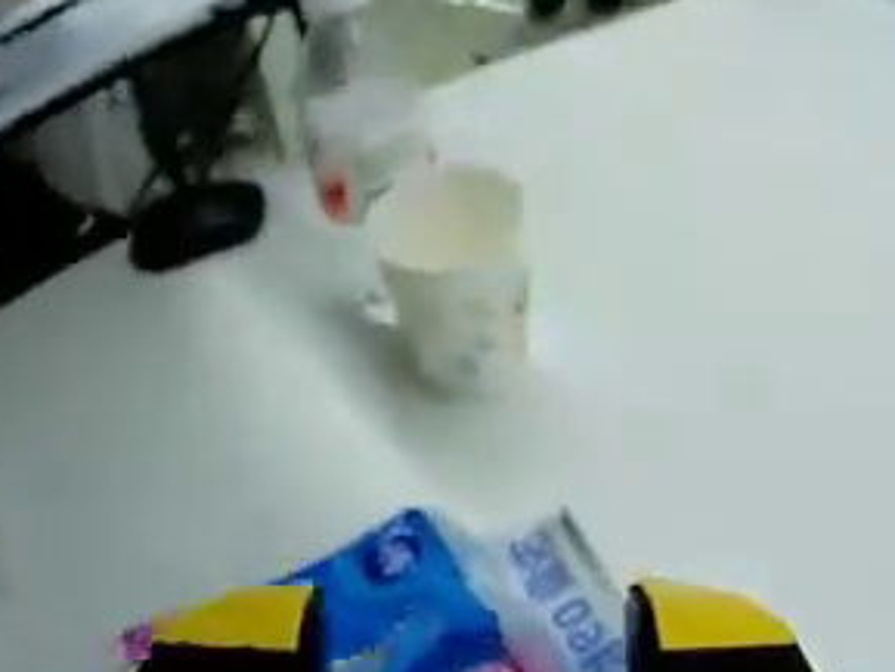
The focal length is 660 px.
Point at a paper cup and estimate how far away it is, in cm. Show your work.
Pixel: (441, 227)
Edges: (440, 167), (460, 392)
Size in pixels = √((460 - 440)² + (392 - 167)²) = 226 px
Actual size ≈ 9.7 cm
Depth = focal length · actual size / size in pixels = 660 · 9.7 / 226 = 28.3 cm
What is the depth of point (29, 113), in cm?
33.0
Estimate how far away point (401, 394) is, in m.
0.294
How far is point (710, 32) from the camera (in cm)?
62.1
